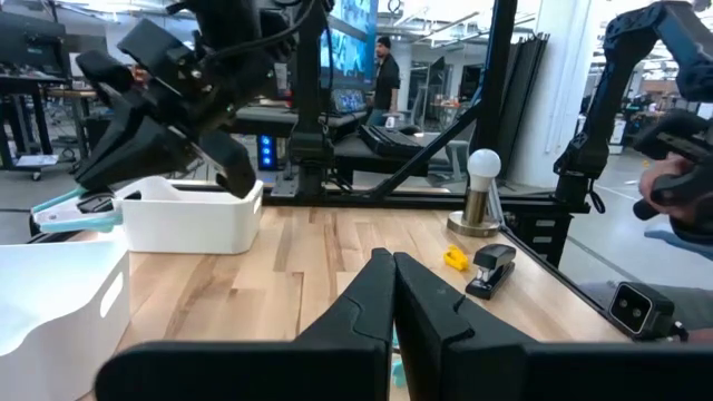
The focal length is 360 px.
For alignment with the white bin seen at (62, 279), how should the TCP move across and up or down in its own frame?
left by 28.2 cm, down by 12.1 cm
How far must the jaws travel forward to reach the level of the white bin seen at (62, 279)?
18.5 cm
